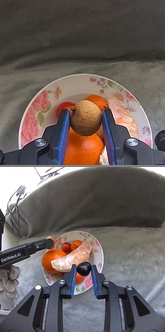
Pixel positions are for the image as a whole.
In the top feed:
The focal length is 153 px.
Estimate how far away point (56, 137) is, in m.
0.085
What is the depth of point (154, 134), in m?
0.238
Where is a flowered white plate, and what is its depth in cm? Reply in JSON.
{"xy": [37, 125], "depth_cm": 16.6}
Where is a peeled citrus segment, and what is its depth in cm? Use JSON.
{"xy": [123, 115], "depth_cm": 18.3}
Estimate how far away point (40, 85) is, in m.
0.208
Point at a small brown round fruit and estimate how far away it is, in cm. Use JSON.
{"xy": [86, 118], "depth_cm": 11.3}
